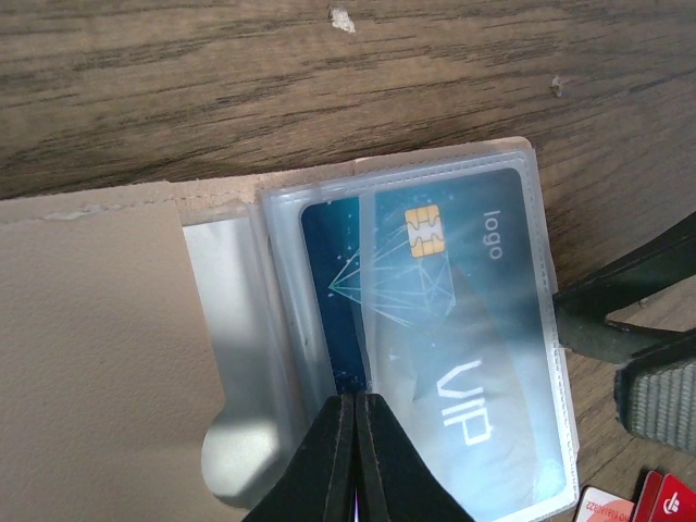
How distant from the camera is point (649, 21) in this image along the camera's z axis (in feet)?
0.514

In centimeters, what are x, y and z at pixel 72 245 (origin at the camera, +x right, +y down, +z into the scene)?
(-4.5, -0.3, 6.8)

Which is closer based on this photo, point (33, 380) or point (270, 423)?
point (33, 380)

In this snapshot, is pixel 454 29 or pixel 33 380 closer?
pixel 33 380

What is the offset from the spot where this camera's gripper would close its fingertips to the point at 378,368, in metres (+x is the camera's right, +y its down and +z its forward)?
(0.005, -0.011, 0.001)

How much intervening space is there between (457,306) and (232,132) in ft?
0.209

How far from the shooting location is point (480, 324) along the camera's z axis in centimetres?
10.2

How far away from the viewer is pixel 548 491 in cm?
11.0

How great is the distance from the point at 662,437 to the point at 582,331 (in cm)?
3.8

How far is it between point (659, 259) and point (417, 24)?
88 mm

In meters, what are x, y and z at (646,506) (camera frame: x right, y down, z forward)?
(0.111, 0.091, 0.159)

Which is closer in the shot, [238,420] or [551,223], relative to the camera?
[238,420]

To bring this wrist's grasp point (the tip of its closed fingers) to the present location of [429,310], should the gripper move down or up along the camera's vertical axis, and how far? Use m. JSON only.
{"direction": "up", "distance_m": 0.024}

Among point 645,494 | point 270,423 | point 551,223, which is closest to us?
point 270,423

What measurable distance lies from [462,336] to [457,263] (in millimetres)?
17

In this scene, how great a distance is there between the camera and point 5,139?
73mm

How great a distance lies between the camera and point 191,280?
7.6 centimetres

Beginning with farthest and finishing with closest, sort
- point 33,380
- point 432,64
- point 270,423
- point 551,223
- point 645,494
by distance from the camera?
point 645,494
point 551,223
point 432,64
point 270,423
point 33,380

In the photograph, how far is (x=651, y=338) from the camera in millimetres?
111

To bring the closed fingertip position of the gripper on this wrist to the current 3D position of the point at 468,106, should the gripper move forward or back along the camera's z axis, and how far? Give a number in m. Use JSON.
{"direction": "forward", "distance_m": 0.024}

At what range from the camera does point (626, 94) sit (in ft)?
0.497

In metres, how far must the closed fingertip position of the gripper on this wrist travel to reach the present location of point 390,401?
0.009

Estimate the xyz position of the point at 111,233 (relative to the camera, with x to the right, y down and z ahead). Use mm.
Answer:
(-40, -5, 70)

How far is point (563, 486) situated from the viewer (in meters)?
0.111

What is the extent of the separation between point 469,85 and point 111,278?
0.102m

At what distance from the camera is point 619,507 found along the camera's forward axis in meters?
0.154

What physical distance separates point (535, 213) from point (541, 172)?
0.034 metres
